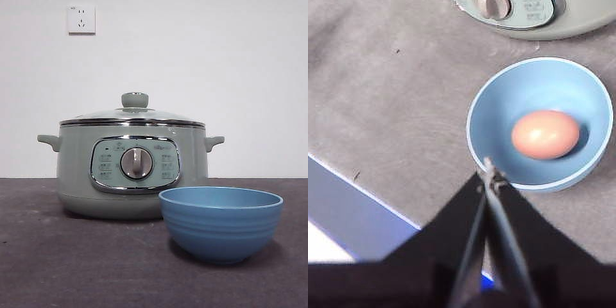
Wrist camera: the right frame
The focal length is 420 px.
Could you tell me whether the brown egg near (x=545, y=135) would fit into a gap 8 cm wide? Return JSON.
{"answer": true}
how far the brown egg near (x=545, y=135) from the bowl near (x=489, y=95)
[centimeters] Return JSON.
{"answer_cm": 6.7}
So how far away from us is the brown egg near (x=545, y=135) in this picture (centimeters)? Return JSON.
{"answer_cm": 34.6}
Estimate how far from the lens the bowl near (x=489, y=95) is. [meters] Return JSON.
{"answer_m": 0.381}
